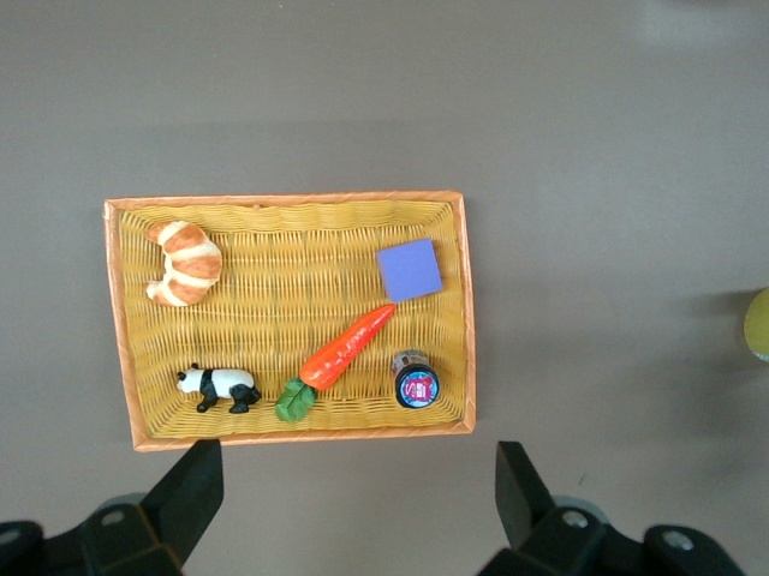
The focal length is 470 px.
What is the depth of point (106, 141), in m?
0.549
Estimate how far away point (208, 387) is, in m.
0.548
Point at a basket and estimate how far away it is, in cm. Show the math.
Location: (300, 273)
Opposite edges: (115, 325), (471, 306)
Span in the image = √((471 − 115)² + (325 − 306)²) = 357 px
Physical span ≈ 39.5 cm
Distance = focal length × physical span / span in the image = 470 × 39.5 / 357 = 52.0 cm
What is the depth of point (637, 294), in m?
0.619
